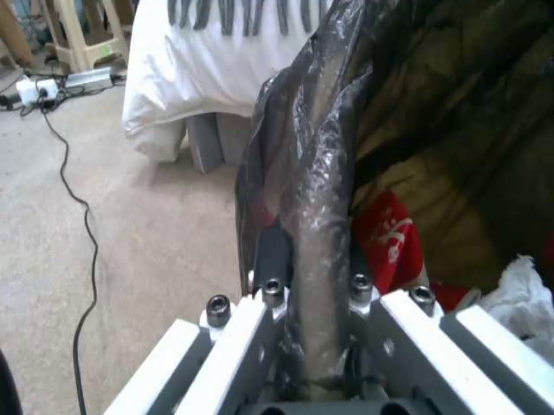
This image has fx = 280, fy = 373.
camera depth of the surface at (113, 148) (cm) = 119.5
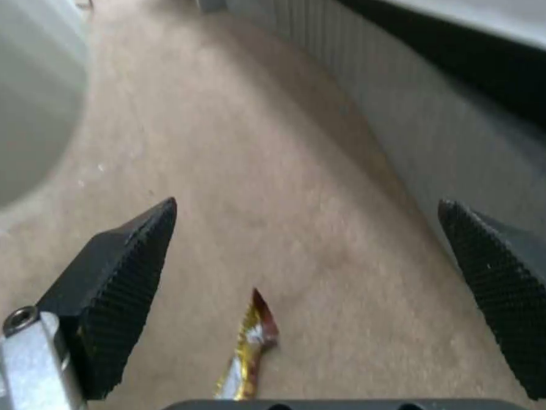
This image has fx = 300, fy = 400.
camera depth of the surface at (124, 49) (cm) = 87.1
